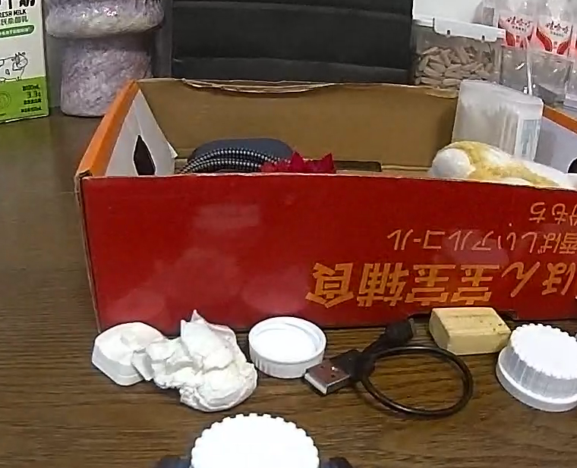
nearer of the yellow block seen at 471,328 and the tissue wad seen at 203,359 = the tissue wad
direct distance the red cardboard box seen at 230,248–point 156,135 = 7.9 inches
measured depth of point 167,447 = 7.1 inches
